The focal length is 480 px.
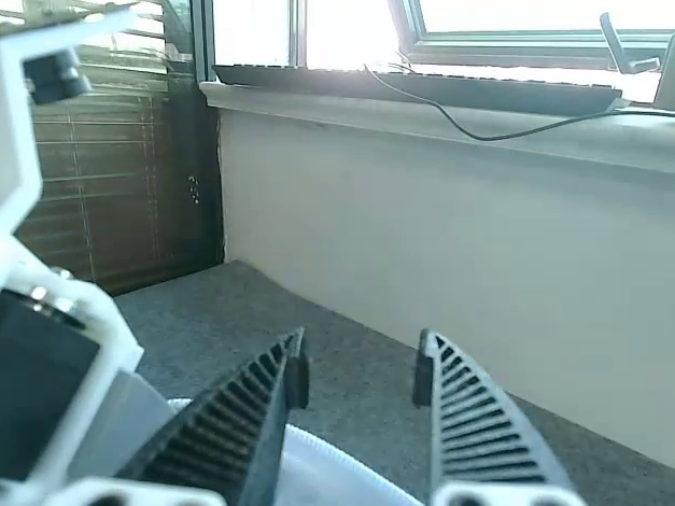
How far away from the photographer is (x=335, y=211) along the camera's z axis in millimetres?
595

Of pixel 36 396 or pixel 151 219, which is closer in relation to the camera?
pixel 36 396

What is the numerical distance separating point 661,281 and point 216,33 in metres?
0.633

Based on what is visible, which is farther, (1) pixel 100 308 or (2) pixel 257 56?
(2) pixel 257 56

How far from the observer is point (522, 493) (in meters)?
0.074

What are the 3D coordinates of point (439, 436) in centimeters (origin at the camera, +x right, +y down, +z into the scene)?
(1.9, 3.4, 8.9)

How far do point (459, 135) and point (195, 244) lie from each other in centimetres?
48.7

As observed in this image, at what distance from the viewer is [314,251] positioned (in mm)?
641

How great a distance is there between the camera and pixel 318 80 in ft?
1.668

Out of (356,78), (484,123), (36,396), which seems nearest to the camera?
(36,396)

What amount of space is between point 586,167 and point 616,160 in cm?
3.9

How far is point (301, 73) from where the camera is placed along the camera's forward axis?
52.0 cm

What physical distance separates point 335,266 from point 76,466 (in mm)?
515

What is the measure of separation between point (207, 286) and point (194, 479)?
63.0 cm

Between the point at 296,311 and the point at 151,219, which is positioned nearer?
the point at 296,311

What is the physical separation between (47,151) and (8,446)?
612 mm

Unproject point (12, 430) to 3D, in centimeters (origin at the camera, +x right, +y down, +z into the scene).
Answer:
(-6.3, 3.4, 9.5)

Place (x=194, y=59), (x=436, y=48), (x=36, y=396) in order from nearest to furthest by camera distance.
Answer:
(x=36, y=396)
(x=194, y=59)
(x=436, y=48)

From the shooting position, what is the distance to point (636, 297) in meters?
0.389

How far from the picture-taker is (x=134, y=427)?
0.127 m

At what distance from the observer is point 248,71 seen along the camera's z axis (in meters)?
0.576

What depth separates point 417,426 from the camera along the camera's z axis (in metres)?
0.439

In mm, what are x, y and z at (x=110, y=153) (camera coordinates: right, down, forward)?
(-301, -132, 655)
